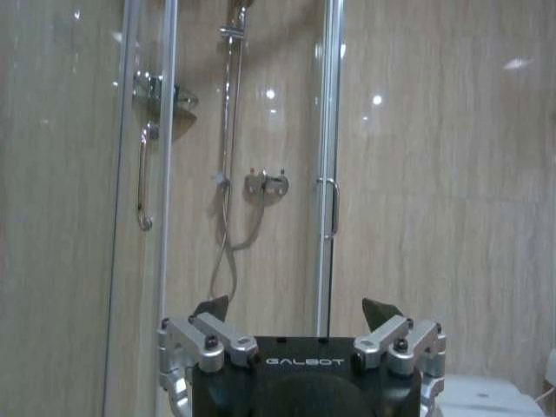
Operator: distance from the point at (276,188) to the point at (420,215)? (in cm) No need to be exact.
Robot: It's about 70 cm.
Operator: depth of the point at (514,382)
(in cm) No need to be exact.
Robot: 131 cm.
Operator: distance camera the point at (249,213)
(in cm) No need to be exact.
Robot: Approximately 138 cm.
Operator: The point at (471,217) to the point at (210,98), how far? (in cm) No need to be exact.
Robot: I'd say 135 cm.
Operator: How far does the camera sit from the point at (276,188)? (in cm) No need to be exact.
Robot: I'd estimate 138 cm.
Operator: Taking depth into account, what's the distance between the point at (347,160) and the point at (249,213)? (in cm) No need to be exact.
Robot: About 51 cm apart.
Operator: What's the depth to the point at (347,160)? (in cm) No need to be exact.
Robot: 139 cm, roughly.
Operator: How far is the point at (210,98) from where the picture was taken? (in cm) No need to be exact.
Robot: Somewhere near 141 cm.
